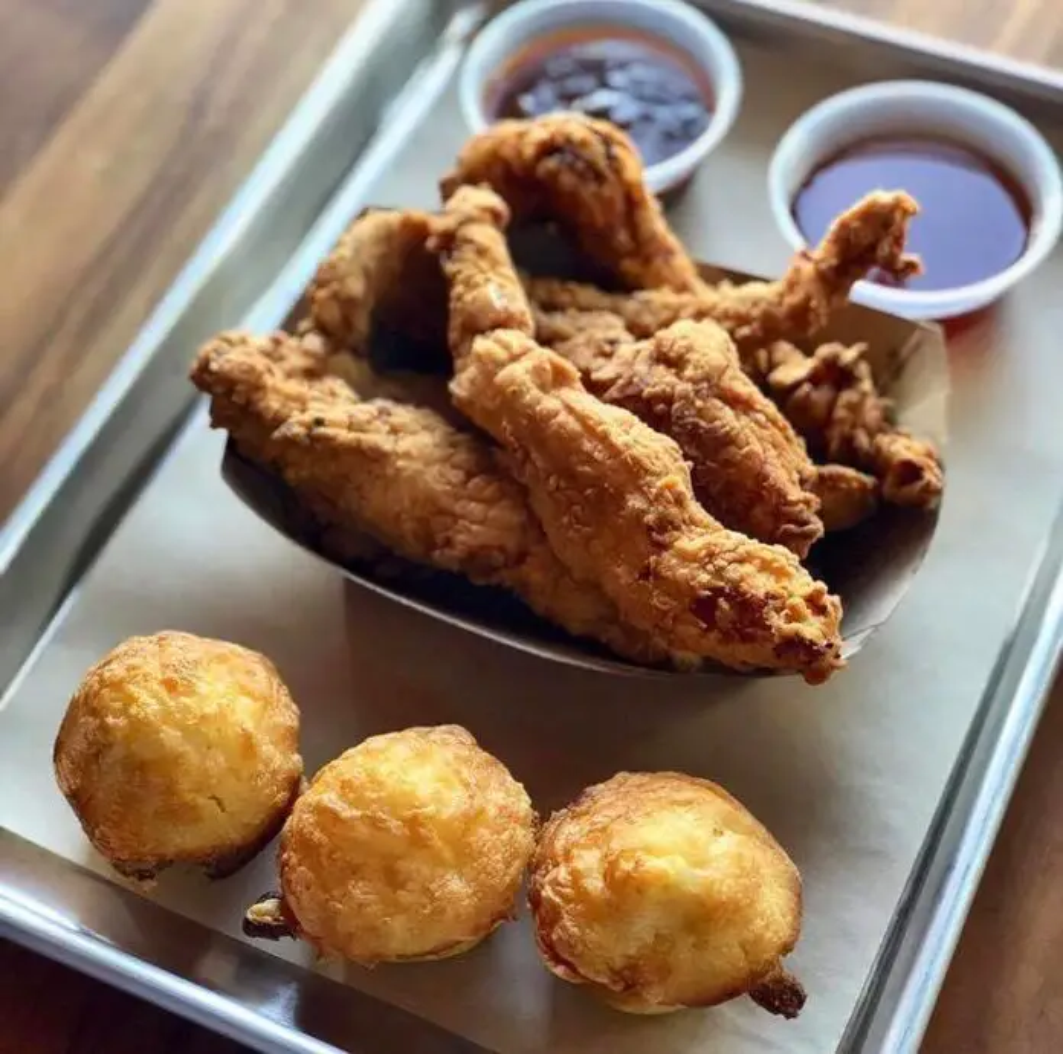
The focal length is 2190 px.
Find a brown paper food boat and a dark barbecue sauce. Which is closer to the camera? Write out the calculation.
Brown paper food boat: at (833, 559), depth: about 48.5 cm
Dark barbecue sauce: at (944, 196), depth: about 54.6 cm
Depths: 48.5 < 54.6
Closer: brown paper food boat
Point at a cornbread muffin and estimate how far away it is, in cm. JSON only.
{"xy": [666, 895], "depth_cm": 41.7}
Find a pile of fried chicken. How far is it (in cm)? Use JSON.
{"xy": [588, 408], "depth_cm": 45.7}
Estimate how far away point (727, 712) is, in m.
0.484
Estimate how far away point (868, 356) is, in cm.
50.3
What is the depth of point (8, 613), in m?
0.499
